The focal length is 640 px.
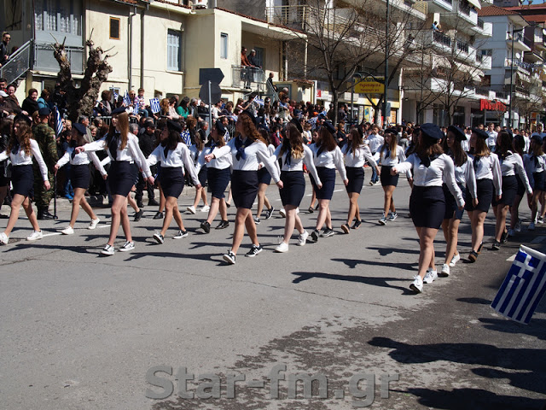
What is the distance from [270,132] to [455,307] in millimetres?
13778

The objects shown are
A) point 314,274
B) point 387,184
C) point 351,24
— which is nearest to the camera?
point 314,274

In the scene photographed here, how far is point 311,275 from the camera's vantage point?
26.2ft

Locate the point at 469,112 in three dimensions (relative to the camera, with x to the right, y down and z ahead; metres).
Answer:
(20.74, -9.76, 67.75)

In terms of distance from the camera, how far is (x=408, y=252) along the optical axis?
32.1ft

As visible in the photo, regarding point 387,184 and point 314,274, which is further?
point 387,184

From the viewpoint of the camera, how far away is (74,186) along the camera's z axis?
10.9 metres

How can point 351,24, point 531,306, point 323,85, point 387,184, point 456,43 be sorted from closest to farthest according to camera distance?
point 531,306 → point 387,184 → point 351,24 → point 323,85 → point 456,43

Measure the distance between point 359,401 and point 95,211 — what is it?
1036 centimetres

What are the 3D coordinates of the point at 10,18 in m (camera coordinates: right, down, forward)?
(-9.49, -6.75, 23.25)

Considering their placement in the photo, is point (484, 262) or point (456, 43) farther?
point (456, 43)

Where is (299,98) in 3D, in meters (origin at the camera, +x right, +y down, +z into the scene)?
(1.38, -5.62, 33.97)

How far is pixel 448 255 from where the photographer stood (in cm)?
832

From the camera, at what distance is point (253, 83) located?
3158 cm

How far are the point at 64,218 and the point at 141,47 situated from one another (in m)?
15.7

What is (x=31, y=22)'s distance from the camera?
2253 cm

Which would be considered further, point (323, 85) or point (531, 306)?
point (323, 85)

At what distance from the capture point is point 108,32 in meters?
25.2

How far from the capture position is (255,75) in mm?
31531

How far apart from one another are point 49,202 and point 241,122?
219 inches

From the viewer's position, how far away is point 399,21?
41375 millimetres

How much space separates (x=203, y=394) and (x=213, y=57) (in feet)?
85.5

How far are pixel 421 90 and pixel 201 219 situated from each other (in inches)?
1254
